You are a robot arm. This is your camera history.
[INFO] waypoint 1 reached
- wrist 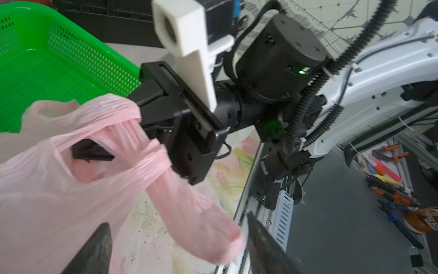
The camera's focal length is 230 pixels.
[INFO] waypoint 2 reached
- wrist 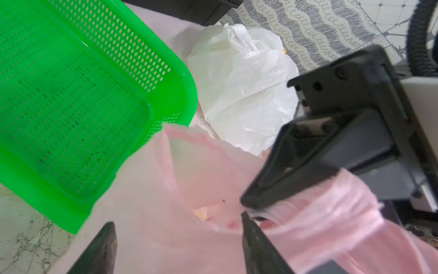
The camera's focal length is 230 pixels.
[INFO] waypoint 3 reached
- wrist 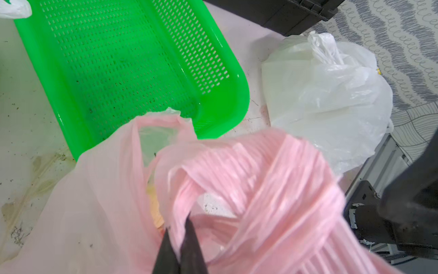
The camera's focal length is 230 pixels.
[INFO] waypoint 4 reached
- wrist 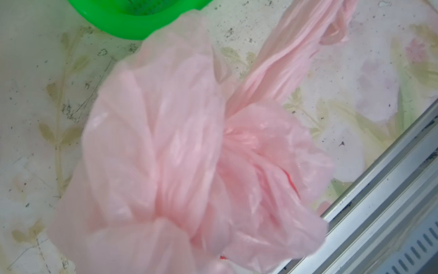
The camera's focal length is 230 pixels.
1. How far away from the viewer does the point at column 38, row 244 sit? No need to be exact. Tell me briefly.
Somewhere near 10 inches.
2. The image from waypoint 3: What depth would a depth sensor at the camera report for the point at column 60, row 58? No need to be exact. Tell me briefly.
Somewhere near 12 inches.
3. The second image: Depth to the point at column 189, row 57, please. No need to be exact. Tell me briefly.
Roughly 19 inches.
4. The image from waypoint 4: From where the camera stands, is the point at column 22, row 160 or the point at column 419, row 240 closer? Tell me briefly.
The point at column 22, row 160, it seems.
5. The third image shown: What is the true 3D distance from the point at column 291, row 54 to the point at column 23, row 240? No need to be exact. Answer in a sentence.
That's roughly 20 inches.
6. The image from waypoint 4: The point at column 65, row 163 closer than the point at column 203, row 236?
No.
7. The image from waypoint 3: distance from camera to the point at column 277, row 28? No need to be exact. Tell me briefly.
Estimated at 23 inches.
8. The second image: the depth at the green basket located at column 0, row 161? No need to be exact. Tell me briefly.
Close to 7 inches.
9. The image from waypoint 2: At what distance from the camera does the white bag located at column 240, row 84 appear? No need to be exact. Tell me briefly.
17 inches from the camera.
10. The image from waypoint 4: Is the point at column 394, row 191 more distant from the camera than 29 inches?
No.
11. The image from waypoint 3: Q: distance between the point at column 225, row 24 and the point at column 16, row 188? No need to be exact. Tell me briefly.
19 inches or so.
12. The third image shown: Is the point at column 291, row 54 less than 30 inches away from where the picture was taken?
Yes.
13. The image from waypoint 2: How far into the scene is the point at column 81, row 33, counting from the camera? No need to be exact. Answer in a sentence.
The depth is 13 inches.
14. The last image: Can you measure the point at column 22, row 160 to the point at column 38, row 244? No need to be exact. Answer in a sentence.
My estimate is 4 inches.
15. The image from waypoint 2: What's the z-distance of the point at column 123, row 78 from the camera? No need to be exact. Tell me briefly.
15 inches from the camera.
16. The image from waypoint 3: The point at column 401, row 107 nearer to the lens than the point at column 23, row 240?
No.
